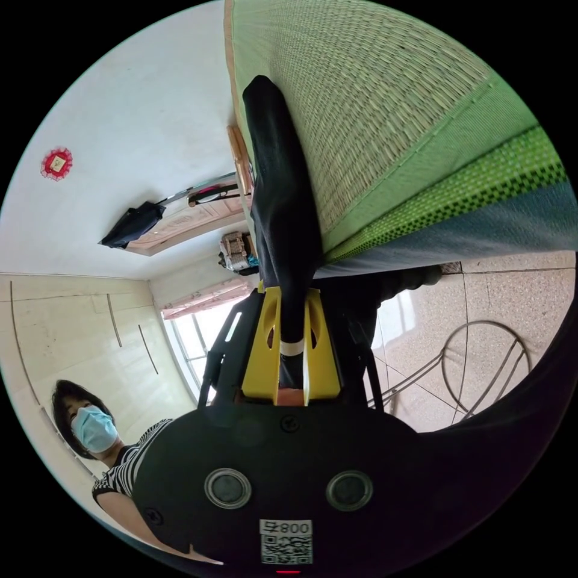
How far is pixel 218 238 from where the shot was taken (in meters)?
2.726

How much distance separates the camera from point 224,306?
3673 mm

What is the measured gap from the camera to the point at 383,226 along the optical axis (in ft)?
0.223

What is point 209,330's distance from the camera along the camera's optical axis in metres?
3.747

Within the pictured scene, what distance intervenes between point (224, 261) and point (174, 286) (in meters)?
1.686

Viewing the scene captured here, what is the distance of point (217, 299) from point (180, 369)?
2.265 metres

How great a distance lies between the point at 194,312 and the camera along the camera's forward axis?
11.291 feet

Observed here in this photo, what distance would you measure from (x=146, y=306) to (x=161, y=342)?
3.173 ft

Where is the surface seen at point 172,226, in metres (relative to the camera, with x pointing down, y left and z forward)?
(-0.905, 1.564, 1.803)

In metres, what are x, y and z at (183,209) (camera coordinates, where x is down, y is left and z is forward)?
(-0.943, 1.197, 1.518)

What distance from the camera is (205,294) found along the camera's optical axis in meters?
3.424

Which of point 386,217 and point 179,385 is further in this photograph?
point 179,385

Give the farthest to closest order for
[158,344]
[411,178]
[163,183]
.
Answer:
1. [158,344]
2. [163,183]
3. [411,178]

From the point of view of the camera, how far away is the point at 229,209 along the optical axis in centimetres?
204.5

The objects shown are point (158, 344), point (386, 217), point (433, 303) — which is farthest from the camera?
point (158, 344)

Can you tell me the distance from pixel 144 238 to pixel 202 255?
1.477 metres

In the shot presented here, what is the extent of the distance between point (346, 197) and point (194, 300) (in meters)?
3.982

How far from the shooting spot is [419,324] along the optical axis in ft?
2.463

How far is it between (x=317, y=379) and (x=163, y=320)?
15.433 ft

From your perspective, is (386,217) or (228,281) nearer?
(386,217)

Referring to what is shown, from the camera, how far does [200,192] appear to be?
129.0 centimetres

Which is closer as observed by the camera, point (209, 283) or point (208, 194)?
point (208, 194)

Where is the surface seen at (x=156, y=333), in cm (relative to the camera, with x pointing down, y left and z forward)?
(93.2, 322.1, 324.6)
